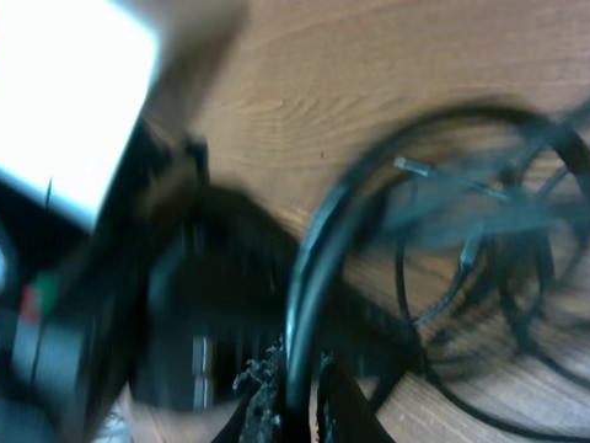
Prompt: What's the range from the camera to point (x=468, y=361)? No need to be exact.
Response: 25 cm.

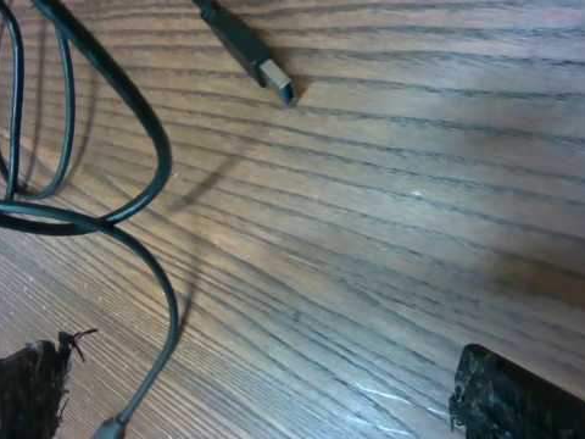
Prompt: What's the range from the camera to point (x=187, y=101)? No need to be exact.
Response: 16 cm.

